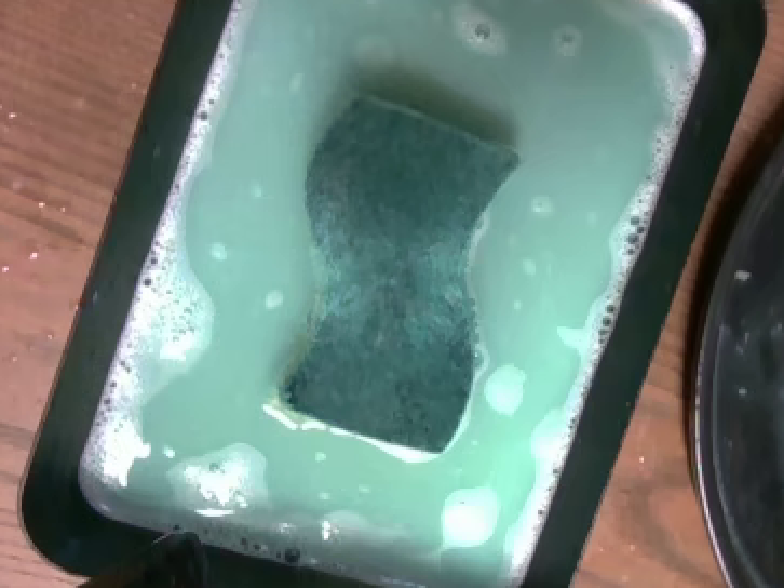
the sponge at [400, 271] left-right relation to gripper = left
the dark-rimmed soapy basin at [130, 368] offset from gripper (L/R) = left: 5 in
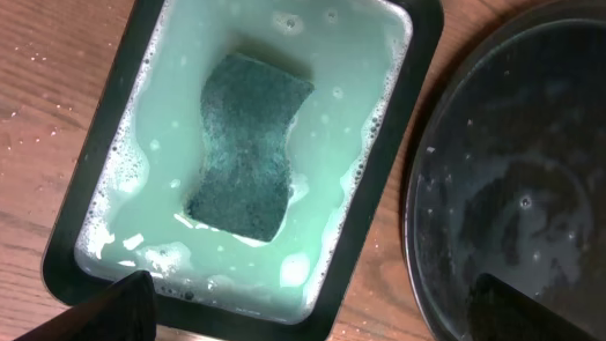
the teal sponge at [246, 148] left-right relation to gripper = left
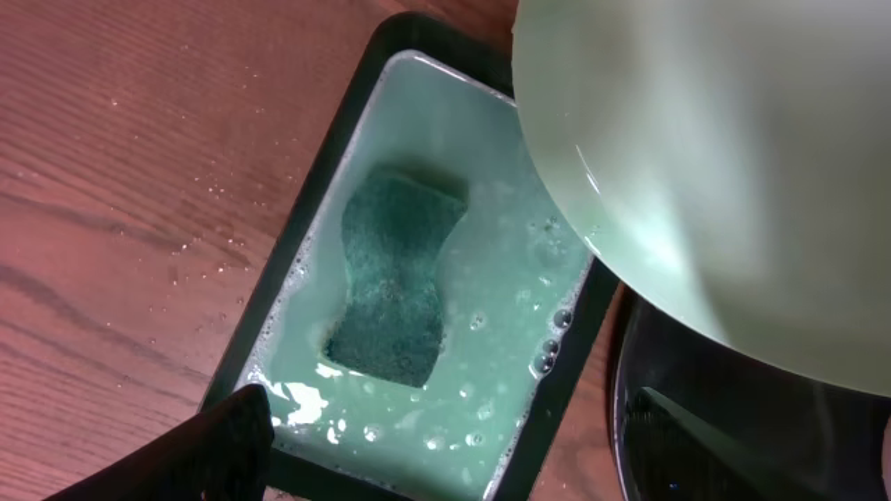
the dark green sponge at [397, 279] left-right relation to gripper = left
